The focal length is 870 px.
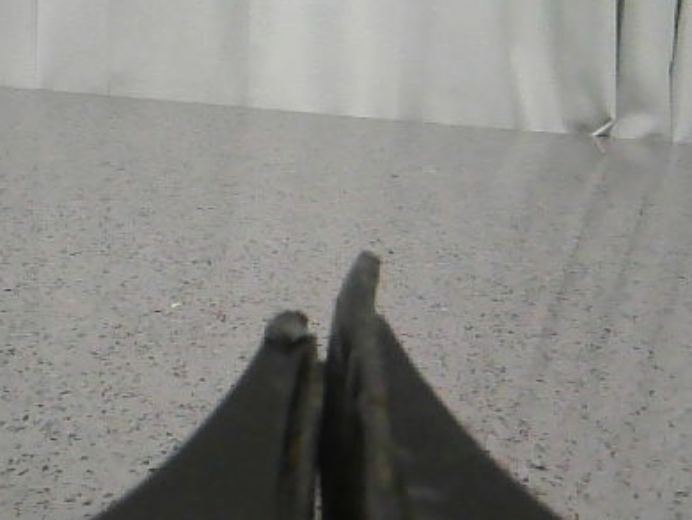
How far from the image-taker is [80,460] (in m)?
0.28

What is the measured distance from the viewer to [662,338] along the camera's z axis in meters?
0.41

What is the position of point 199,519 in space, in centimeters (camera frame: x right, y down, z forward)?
(-1.1, 2.0, 7.0)

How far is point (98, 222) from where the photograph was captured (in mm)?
481

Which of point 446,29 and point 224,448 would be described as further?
point 446,29

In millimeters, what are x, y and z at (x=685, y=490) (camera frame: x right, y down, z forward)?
(114, 76, 303)

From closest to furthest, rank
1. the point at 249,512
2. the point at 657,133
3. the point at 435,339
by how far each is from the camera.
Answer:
the point at 249,512
the point at 435,339
the point at 657,133

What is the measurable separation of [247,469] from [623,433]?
0.28 metres

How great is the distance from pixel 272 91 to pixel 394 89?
112 mm

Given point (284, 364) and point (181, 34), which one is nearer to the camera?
point (284, 364)

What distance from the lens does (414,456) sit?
8.3cm

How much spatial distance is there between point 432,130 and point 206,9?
22.5 cm

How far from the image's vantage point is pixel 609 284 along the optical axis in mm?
468

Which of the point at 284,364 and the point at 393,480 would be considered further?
the point at 284,364

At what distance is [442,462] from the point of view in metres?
0.08

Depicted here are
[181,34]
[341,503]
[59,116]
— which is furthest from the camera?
[181,34]

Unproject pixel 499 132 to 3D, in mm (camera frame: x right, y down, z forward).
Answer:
(140, -117, 789)

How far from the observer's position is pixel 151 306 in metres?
0.39

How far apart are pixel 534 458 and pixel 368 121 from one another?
506 mm

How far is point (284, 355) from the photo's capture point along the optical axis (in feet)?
0.35

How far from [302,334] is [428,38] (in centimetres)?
68.8

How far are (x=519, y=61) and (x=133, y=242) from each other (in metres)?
0.45

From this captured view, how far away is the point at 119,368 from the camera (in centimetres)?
33.9
